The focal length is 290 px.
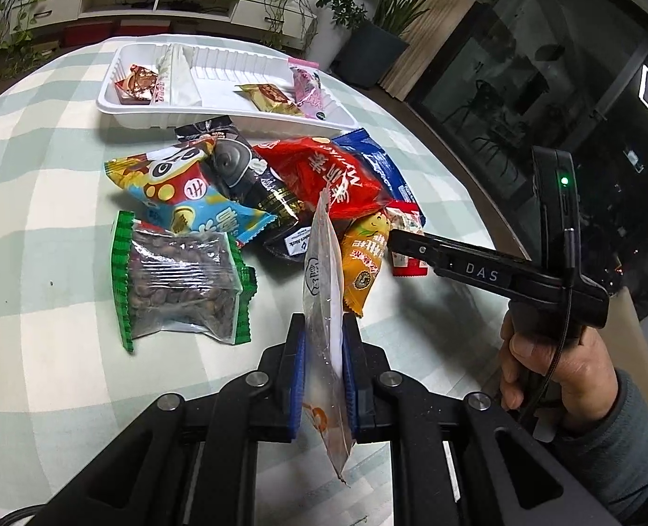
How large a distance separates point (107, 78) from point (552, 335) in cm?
42.0

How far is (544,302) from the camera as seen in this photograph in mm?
135

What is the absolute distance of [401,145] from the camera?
0.411 meters

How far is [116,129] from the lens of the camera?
18.2 cm

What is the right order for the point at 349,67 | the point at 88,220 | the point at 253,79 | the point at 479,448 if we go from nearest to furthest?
1. the point at 479,448
2. the point at 88,220
3. the point at 253,79
4. the point at 349,67

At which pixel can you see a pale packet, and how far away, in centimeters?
(323, 273), 10.6 centimeters

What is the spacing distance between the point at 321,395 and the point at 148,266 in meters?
0.092

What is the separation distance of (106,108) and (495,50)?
3058 mm

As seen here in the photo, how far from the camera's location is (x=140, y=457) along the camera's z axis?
0.045 m

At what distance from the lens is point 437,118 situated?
241.9cm

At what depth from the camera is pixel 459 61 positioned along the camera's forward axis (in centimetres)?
202.6

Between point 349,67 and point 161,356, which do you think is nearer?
point 161,356

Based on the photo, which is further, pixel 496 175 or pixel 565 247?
pixel 496 175

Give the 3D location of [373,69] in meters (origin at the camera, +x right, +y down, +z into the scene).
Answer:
(0.385, -1.481, 1.848)

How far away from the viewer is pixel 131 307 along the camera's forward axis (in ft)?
0.365

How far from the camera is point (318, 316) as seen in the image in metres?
0.103

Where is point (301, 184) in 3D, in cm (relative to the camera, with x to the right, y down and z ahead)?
(-1.6, -5.7, 20.6)

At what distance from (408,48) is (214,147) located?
2502mm
